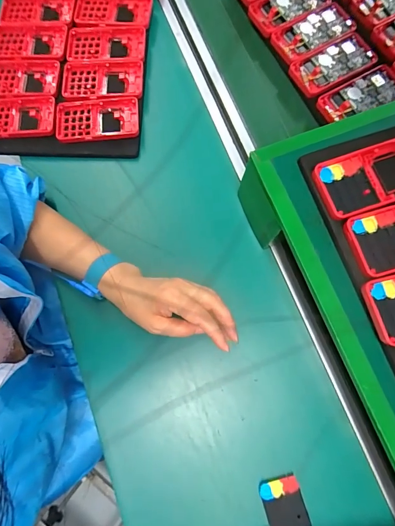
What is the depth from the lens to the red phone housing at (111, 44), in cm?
51.2
